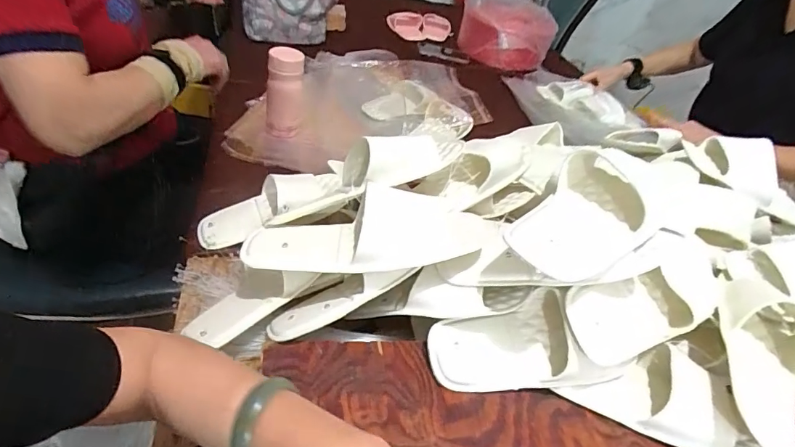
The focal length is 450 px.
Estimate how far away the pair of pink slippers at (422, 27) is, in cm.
153.3
